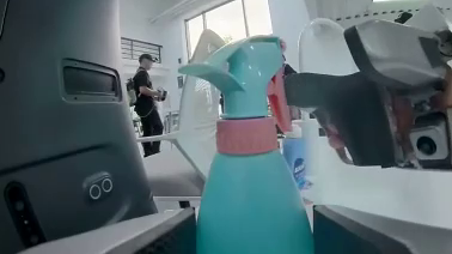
<question>open gripper how much for the pink collar seen at [246, 136]? Report lengths in mm. Format: JSON</question>
<answer>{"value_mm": 19}</answer>
<question>wondering how long the pink collar seen at [246, 136] is
Report lengths in mm. Format: JSON</question>
<answer>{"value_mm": 33}</answer>
